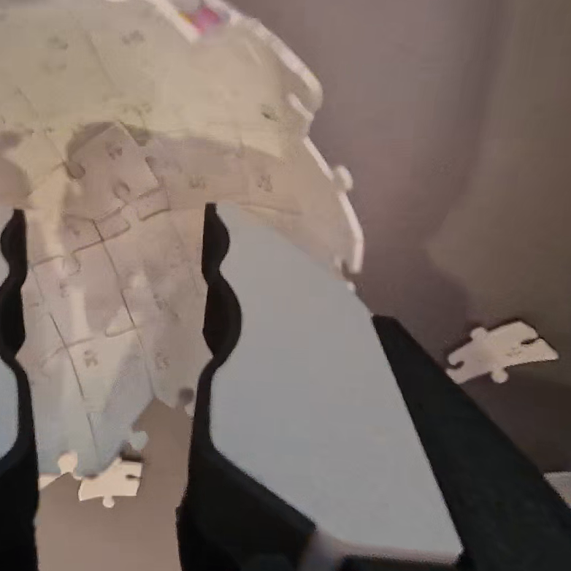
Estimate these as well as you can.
Camera-to-point (196, 236) range? 174 mm
I want the one farther from the camera, point (423, 112) or point (6, 340). Point (423, 112)
Please tell me the depth of point (371, 496) as seen from the camera. 73 mm
